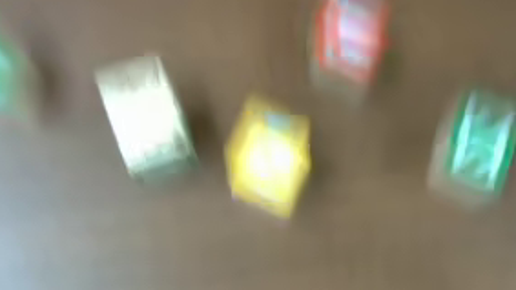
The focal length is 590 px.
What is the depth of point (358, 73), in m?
0.291
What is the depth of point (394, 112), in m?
0.310
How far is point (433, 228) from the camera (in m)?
0.298
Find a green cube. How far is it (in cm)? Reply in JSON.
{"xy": [474, 143], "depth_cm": 27.8}
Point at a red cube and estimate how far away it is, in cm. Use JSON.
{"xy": [349, 31], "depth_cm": 28.4}
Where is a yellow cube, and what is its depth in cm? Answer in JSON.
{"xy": [267, 155], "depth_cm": 26.6}
